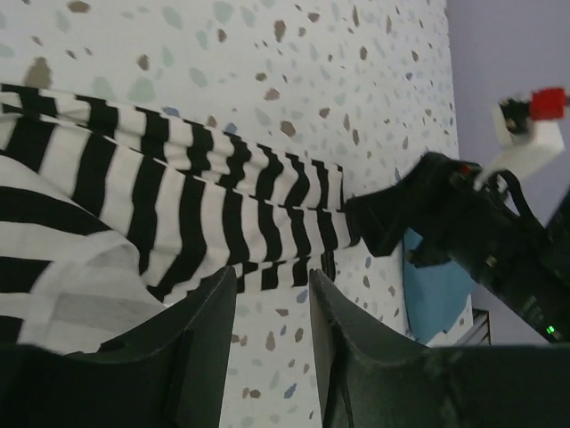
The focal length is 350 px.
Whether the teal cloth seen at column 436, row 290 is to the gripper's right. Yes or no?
yes
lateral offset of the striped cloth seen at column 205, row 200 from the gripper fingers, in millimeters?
left by 63 millimeters
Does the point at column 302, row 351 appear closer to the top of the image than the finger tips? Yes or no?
no
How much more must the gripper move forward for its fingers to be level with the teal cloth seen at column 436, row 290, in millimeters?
181 millimeters
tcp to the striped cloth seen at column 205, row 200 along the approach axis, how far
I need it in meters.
0.126 meters
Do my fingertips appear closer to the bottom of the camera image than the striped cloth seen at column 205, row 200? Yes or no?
yes
